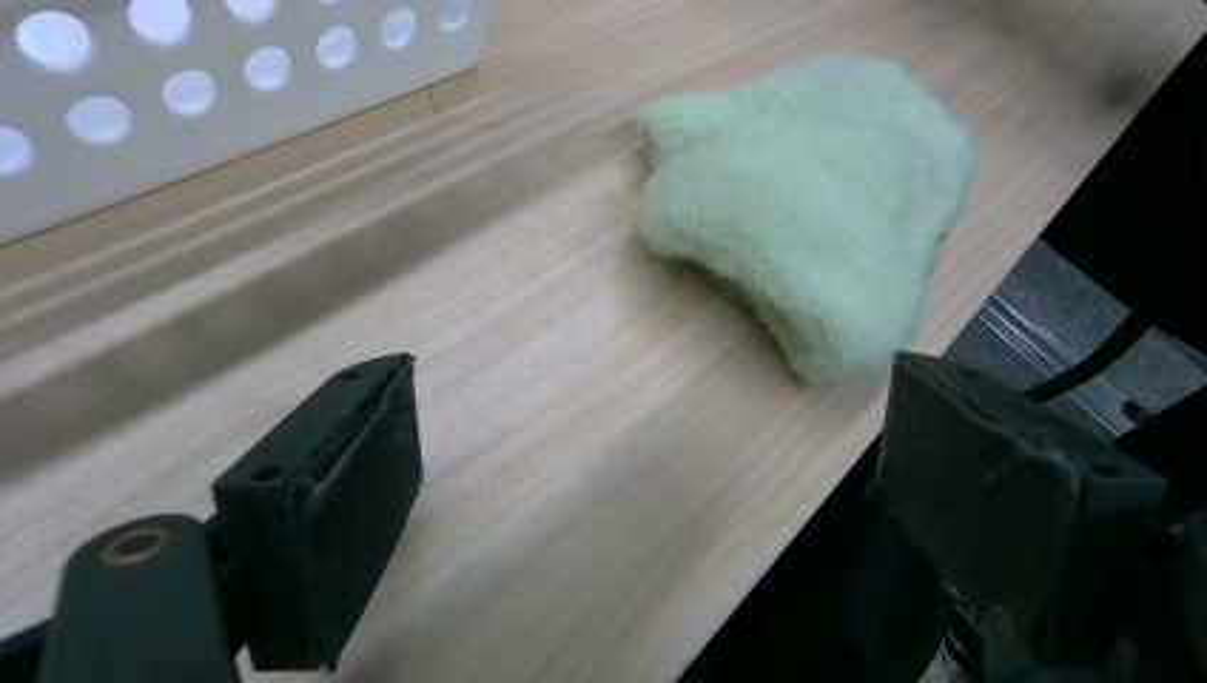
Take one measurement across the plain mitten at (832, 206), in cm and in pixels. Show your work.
Real size ≈ 7.5 cm
Edge pixels: (701, 93), (926, 286)
Size in the image = √((926 − 701)² + (286 − 93)²) = 296 px
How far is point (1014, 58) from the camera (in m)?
0.249
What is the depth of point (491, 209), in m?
0.143
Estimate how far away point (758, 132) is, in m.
0.143
